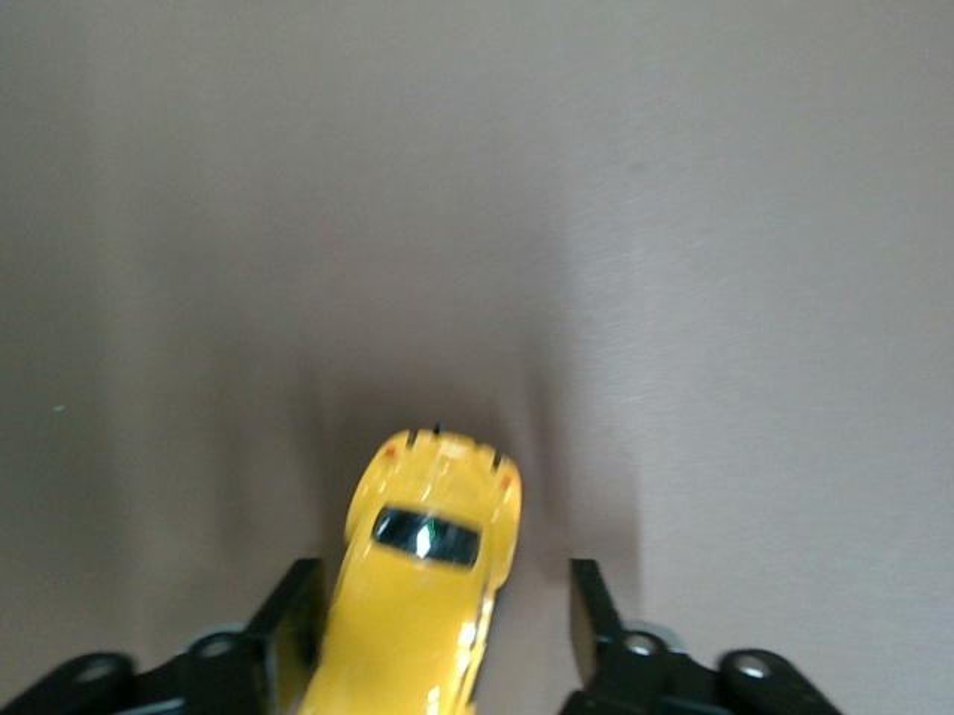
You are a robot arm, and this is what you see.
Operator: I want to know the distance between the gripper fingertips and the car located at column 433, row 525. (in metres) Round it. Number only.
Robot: 0.04
